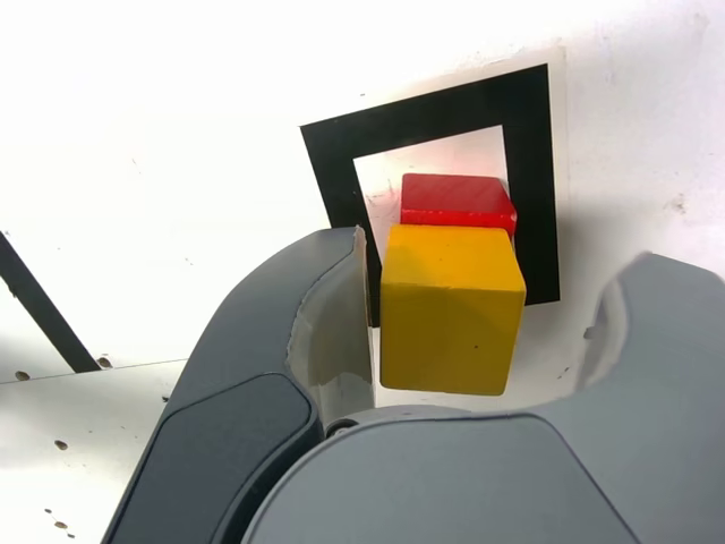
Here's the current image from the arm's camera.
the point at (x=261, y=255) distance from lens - 9 inches
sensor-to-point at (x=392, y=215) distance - 8 inches
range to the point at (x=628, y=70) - 6 inches
